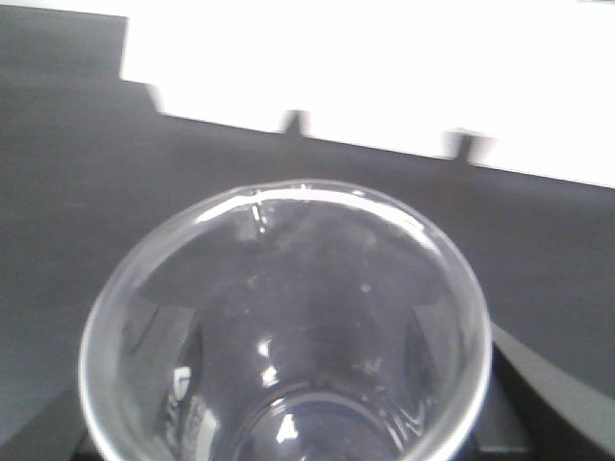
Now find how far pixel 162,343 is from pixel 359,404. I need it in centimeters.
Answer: 5.1 cm
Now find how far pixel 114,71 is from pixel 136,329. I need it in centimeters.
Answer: 59.5 cm
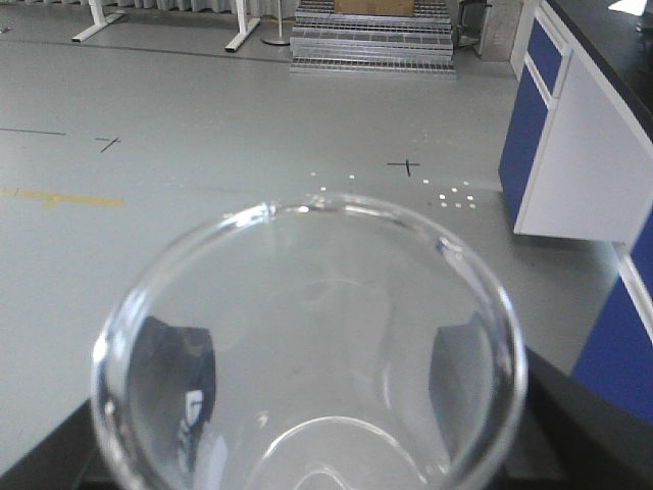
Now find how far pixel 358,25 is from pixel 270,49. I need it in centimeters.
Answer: 58.8 cm
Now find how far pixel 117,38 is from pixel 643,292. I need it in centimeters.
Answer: 355.0 cm
